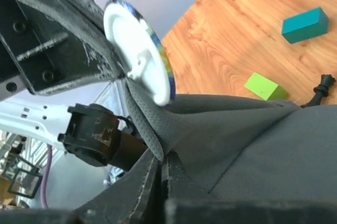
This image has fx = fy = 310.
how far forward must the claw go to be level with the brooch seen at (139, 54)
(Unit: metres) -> 0.006
